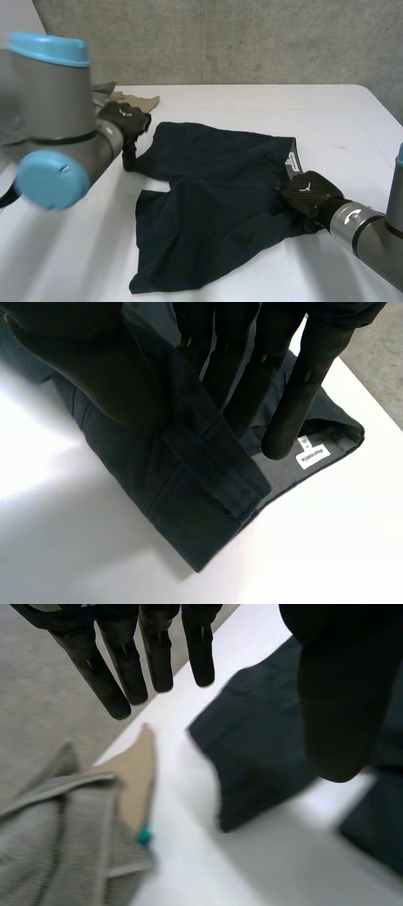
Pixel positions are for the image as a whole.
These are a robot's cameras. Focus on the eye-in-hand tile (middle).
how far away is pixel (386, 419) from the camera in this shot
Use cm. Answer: 56.2 cm.
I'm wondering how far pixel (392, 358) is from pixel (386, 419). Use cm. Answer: 14.3 cm.
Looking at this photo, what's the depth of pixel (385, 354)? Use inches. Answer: 22.7 in.
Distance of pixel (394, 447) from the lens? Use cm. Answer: 47.0 cm.
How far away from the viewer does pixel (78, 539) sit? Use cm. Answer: 16.2 cm.
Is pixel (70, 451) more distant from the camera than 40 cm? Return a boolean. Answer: False
